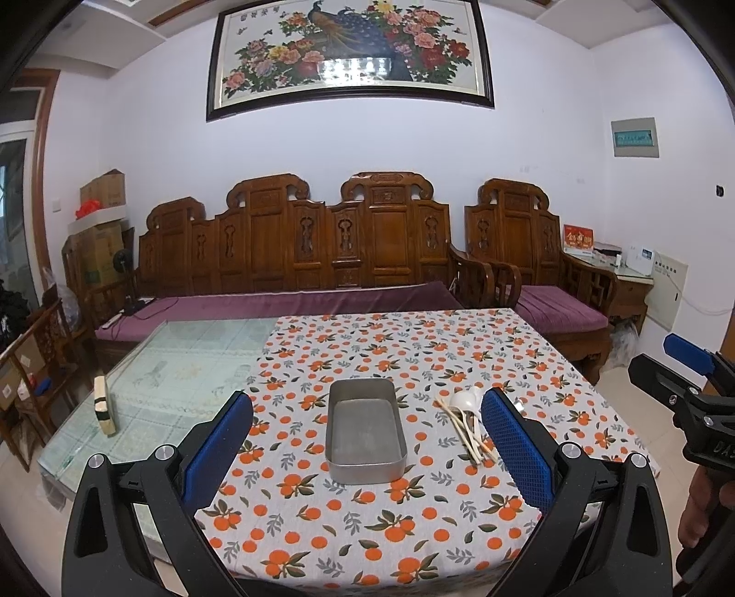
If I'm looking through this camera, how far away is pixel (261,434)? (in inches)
18.5
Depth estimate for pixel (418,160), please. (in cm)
144.9
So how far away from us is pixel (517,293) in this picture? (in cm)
103.0
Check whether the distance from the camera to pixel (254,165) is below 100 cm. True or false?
False.
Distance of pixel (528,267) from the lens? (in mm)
1562
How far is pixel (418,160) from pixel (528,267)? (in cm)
94.7
